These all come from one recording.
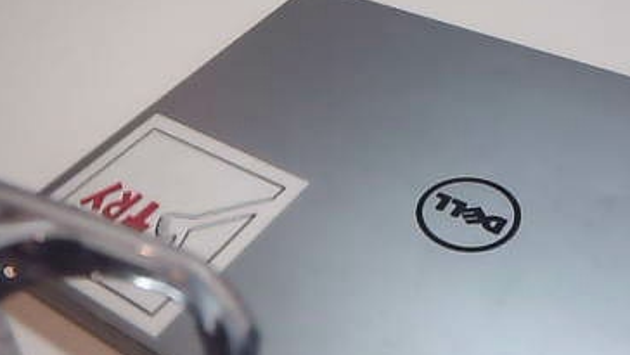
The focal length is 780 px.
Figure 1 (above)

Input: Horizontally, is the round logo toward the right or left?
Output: right
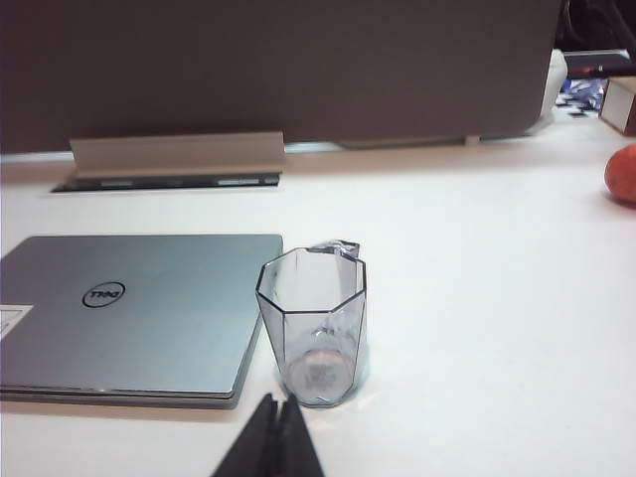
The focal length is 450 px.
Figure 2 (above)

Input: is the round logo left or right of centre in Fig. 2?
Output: left
